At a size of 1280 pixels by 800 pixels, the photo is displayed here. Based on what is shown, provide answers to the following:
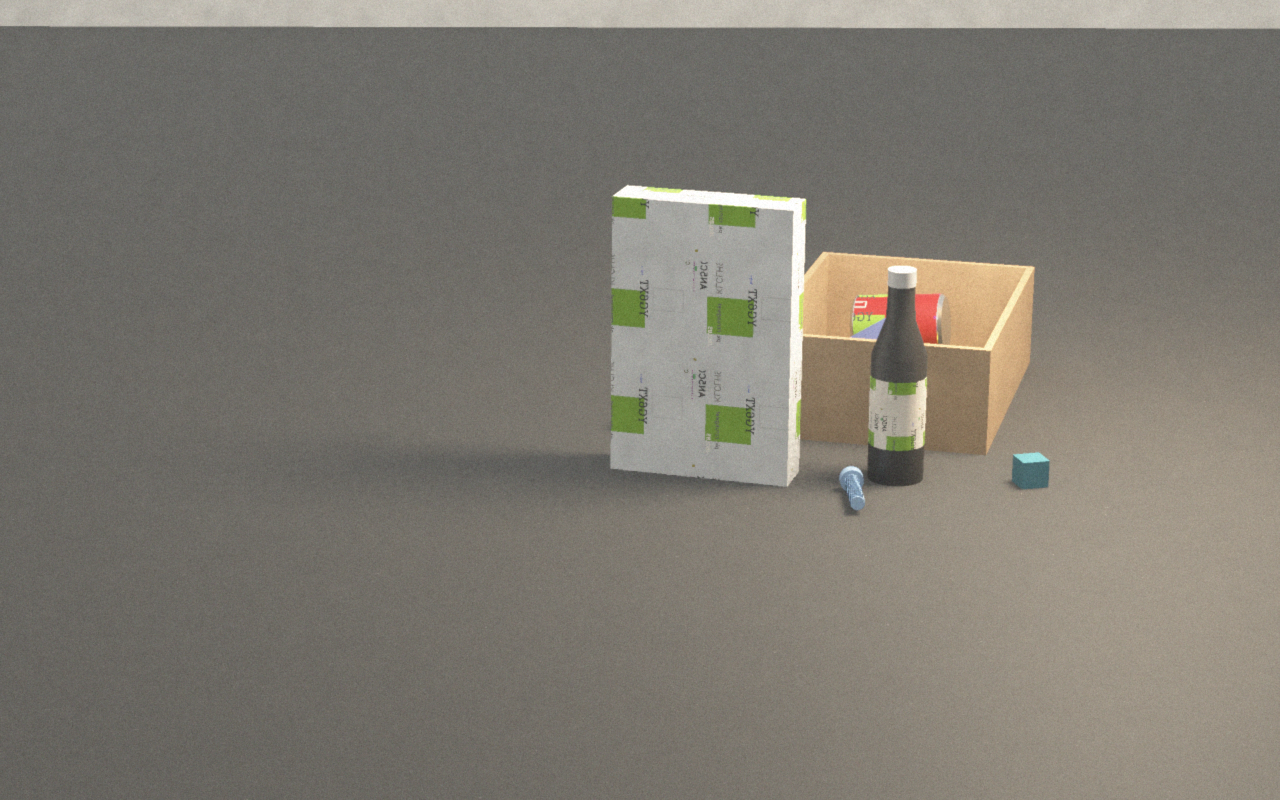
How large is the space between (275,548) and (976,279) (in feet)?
3.421

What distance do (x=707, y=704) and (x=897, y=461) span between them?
63.5 cm

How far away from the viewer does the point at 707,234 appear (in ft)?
10.094

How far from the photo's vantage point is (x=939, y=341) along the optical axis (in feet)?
11.391

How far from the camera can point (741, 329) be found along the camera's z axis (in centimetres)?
309.5

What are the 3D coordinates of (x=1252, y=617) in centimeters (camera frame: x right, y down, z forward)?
(57.8, 20.5, 277.7)

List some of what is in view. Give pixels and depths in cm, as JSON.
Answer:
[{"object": "box", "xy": [707, 334], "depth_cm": 310.8}, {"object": "bolt", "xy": [853, 486], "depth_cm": 307.5}]

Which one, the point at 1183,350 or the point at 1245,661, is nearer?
the point at 1245,661

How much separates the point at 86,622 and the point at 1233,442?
1313 mm

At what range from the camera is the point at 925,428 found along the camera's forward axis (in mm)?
3250

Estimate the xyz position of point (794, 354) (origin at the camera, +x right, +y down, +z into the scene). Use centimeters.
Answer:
(16.3, -4.8, 310.6)

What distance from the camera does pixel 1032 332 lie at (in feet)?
12.211

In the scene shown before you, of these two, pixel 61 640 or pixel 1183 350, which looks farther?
pixel 1183 350

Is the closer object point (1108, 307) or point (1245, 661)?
point (1245, 661)

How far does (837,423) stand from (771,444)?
6.84 inches

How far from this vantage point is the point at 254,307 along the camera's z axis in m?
3.805

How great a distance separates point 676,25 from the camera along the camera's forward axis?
5841 mm

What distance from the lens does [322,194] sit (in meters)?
4.422
